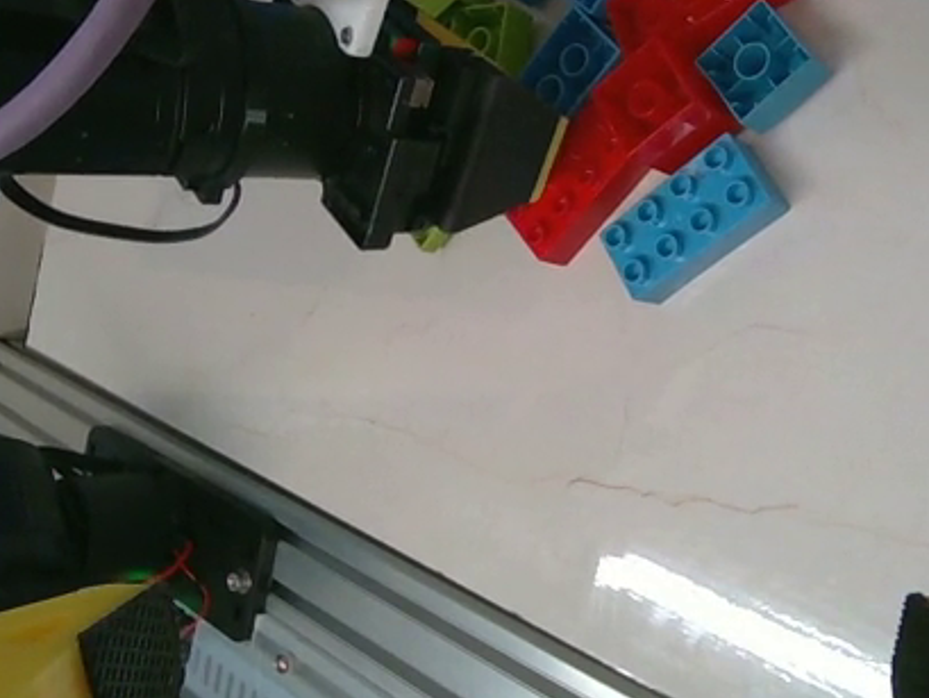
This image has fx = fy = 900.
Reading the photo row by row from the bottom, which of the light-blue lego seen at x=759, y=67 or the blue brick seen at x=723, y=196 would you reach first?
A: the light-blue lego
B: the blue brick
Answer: B
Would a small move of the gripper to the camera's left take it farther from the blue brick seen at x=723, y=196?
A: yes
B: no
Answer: A
